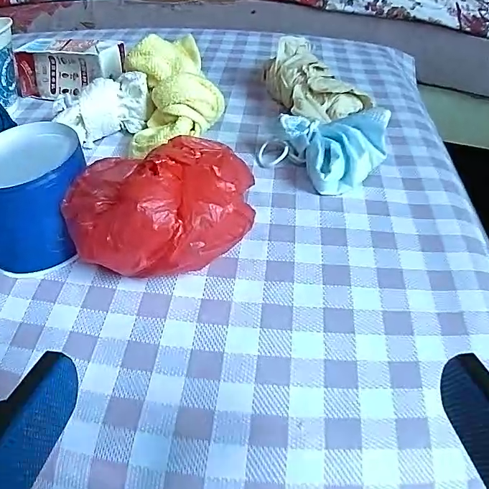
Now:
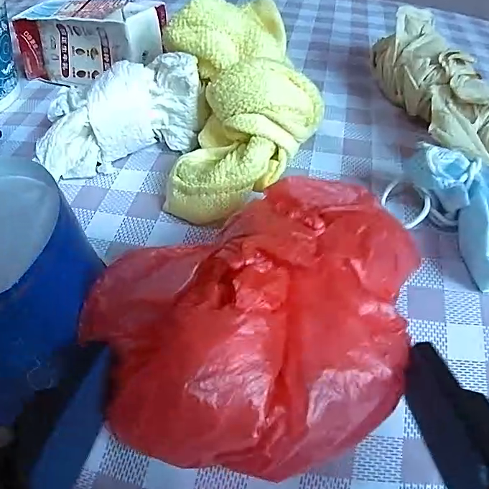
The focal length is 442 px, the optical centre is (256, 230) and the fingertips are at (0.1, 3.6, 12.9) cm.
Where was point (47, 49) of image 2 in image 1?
[40, 74]
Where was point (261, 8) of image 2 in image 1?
[186, 43]
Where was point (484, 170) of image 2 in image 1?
[319, 126]
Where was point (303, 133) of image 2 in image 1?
[210, 115]
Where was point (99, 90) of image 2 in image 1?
[86, 94]
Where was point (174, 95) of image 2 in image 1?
[132, 98]
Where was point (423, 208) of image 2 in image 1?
[282, 152]
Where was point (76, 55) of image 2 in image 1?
[62, 78]
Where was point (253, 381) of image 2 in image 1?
[166, 209]
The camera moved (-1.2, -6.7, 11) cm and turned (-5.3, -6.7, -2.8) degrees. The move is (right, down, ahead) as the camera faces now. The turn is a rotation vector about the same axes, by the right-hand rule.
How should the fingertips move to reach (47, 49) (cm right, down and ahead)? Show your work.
Match in image 1: (40, 74)
Lens distortion: too large to triangulate
Depth by eye ~ 25.1 cm
Right of the camera ~ -13.8 cm
Down from the camera ~ -12.0 cm
Offset = (right, down, depth) - fingertips = (-13.8, -12.0, 25.1) - (0.1, 3.6, 12.9) = (-13.9, -15.6, 12.2) cm
Between the fingers? no
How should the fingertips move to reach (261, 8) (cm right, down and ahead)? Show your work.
Match in image 1: (186, 43)
Lens distortion: too large to triangulate
Depth by eye ~ 19.3 cm
Right of the camera ~ 0.2 cm
Down from the camera ~ -10.6 cm
Offset = (right, down, depth) - fingertips = (0.2, -10.6, 19.3) - (0.1, 3.6, 12.9) = (0.1, -14.2, 6.4) cm
Between the fingers? no
